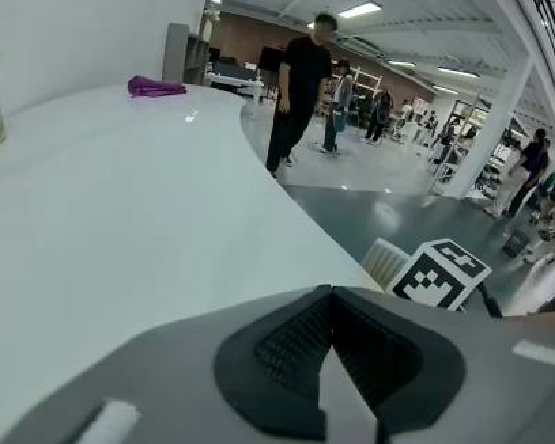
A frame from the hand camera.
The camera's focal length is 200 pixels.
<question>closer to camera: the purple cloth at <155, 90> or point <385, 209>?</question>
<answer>the purple cloth at <155, 90></answer>
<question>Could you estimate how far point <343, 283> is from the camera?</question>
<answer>approximately 16.6 centimetres</answer>
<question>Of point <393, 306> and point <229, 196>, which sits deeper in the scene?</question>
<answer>point <229, 196></answer>
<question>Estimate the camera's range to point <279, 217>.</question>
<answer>approximately 21.6 centimetres</answer>
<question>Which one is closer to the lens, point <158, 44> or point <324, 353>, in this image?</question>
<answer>point <324, 353></answer>
